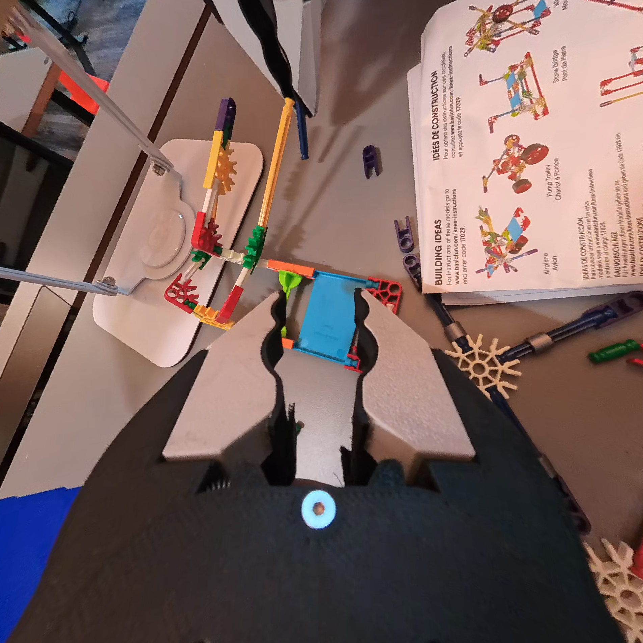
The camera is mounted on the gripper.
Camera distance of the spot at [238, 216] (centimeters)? 24.6 centimeters, roughly.
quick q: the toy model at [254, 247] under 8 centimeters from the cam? no
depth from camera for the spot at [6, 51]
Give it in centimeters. Close to 313.6 centimeters.
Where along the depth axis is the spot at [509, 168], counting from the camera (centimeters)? That's 15.1 centimeters.
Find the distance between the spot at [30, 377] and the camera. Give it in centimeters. It's about 34.3 centimeters away.
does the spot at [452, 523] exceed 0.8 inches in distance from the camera yes
